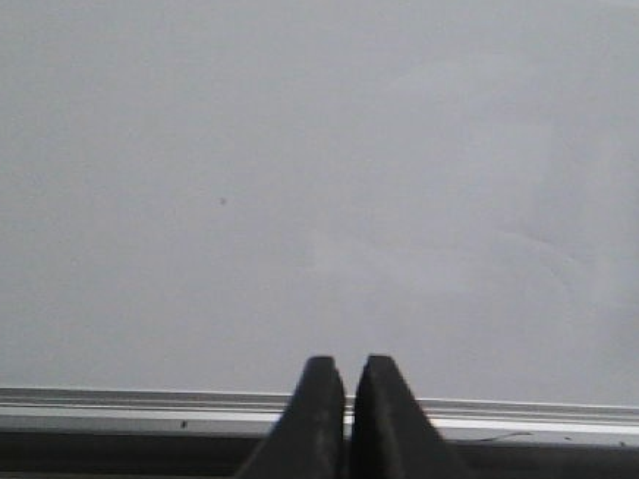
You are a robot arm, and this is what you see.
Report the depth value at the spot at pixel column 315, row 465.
8 cm.

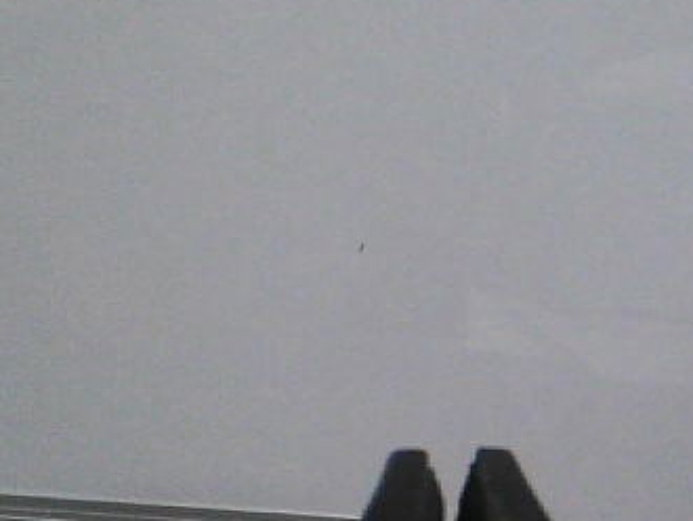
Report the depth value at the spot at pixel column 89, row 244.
28 cm.

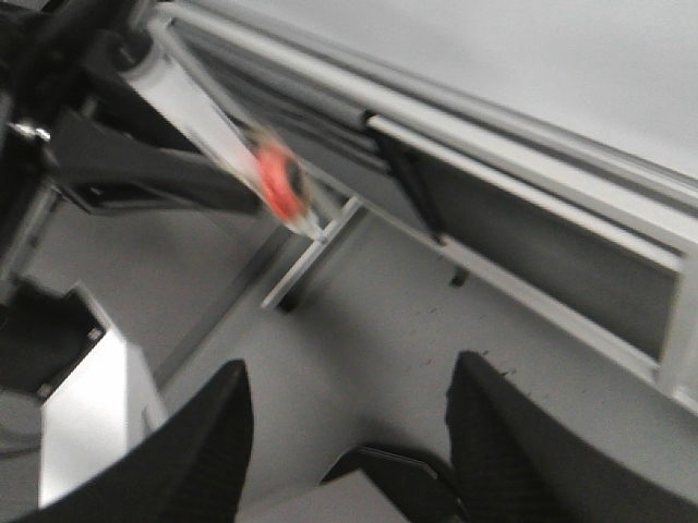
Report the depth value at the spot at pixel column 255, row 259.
140 cm.

